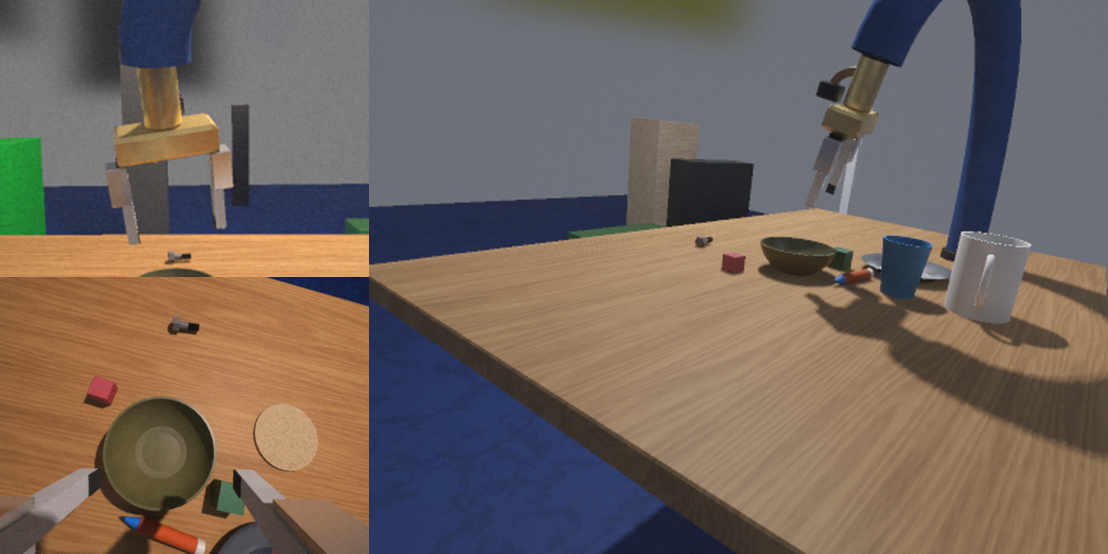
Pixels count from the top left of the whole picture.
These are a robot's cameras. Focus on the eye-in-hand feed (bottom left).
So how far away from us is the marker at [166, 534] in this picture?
The depth is 23.0 centimeters.

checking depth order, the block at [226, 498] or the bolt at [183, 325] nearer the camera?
The block is nearer the lens.

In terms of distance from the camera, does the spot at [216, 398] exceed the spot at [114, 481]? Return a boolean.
True

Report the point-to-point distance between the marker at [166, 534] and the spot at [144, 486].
The distance is about 6.1 centimeters.

